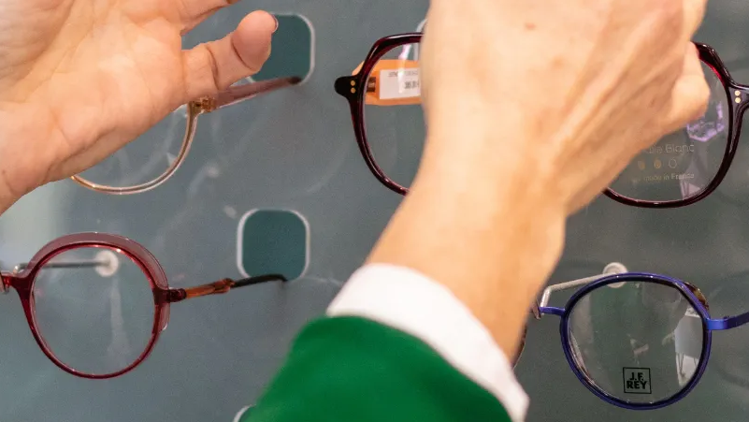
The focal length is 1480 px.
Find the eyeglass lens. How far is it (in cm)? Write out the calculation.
Position in the image: (683, 153)
Edge pixels: (640, 200), (729, 97)
Size in the image = sqrt((729 - 640)^2 + (200 - 97)^2) = 136 px
Real size ≈ 5.1 cm
Depth = focal length * real size / size in the image = 1480 * 5.1 / 136 = 55.5 cm
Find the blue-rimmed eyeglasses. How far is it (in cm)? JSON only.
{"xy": [643, 335], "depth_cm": 56.1}
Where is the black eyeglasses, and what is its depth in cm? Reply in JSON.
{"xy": [634, 185], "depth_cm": 56.1}
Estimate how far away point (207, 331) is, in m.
0.61
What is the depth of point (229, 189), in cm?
60.9
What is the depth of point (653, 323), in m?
0.56
